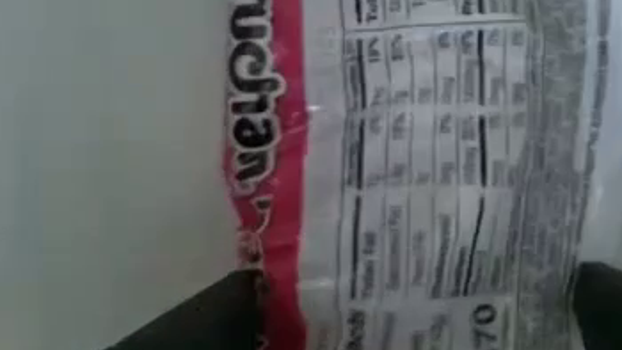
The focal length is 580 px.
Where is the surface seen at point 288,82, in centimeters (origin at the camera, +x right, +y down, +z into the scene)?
(-0.4, -1.6, 10.5)

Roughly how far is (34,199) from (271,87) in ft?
0.234

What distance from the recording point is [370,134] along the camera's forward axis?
10.3cm

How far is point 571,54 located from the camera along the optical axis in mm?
102

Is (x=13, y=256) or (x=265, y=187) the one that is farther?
(x=13, y=256)

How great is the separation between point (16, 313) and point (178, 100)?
0.063 m

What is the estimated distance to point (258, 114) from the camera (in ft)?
0.347

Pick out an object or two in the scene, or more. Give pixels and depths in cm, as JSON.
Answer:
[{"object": "packet", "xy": [489, 151], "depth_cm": 10.3}]

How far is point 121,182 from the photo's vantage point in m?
0.141

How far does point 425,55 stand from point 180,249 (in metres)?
0.075

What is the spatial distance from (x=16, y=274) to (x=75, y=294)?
14 mm

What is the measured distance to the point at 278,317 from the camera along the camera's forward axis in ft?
0.352

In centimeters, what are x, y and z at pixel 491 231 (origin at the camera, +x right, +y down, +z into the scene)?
(3.3, 1.0, 10.4)

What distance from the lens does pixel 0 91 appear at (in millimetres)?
142

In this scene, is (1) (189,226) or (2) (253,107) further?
(1) (189,226)

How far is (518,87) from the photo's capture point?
0.335 feet

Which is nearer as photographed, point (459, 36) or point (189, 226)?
point (459, 36)

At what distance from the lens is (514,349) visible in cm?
11.0
